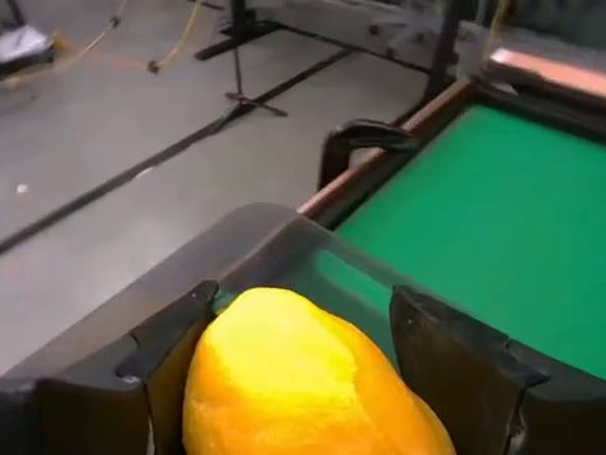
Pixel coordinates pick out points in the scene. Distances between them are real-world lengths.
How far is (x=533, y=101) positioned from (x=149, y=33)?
2809 millimetres

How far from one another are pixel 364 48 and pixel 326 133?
94.0 cm

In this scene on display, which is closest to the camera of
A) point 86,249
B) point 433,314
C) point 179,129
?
point 433,314

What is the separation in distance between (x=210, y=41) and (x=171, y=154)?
1.20 m

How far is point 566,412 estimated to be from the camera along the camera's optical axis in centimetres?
5.3

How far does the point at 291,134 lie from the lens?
6.062 feet

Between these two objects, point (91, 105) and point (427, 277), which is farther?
point (91, 105)

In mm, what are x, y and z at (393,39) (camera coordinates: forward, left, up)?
(2484, -532, 1116)

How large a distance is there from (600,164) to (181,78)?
86.87 inches

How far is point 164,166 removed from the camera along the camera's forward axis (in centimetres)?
168.5

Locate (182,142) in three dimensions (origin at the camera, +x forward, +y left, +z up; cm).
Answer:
(179.4, 54.1, 38.0)

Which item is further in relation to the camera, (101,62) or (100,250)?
(101,62)

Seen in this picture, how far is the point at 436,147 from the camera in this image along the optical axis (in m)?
0.38

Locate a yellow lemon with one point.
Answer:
[298, 378]

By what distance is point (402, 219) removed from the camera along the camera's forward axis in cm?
31.3

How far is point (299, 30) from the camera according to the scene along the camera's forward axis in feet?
8.87

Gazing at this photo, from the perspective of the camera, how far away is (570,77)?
0.46 meters

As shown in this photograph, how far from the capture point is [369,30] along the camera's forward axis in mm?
2561
